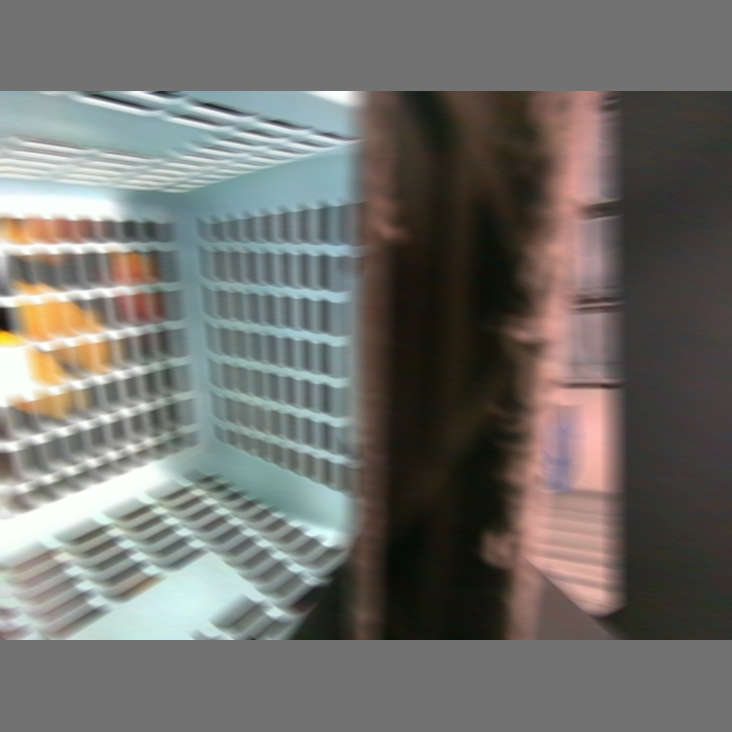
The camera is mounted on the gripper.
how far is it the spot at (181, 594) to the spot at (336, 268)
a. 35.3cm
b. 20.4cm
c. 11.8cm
b.

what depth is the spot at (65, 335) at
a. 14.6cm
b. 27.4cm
b.

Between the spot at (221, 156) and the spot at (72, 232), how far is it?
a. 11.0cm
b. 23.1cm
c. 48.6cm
a.

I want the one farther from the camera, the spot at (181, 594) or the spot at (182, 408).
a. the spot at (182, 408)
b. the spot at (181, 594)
a.

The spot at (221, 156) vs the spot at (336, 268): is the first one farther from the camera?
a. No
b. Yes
a.

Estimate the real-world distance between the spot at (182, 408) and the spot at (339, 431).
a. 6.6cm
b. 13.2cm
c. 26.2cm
b.

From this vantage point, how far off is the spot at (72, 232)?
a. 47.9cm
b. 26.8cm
b.

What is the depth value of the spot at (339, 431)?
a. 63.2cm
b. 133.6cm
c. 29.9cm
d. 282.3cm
c.

